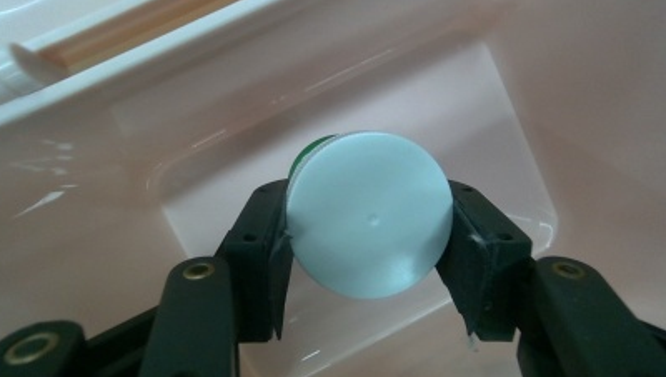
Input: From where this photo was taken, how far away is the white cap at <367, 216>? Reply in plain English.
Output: Measured from the camera, the white cap at <367, 216> is 8.7 centimeters away.
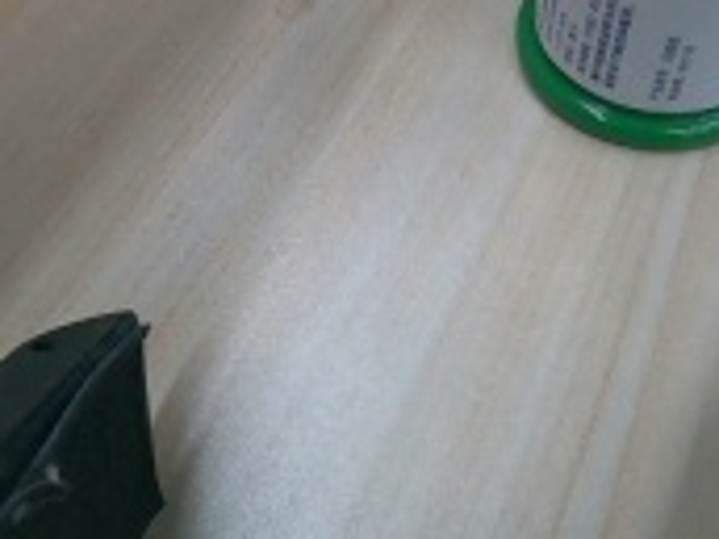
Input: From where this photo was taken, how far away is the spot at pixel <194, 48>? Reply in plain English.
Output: Measured from the camera, the spot at pixel <194, 48> is 13.9 centimeters away.
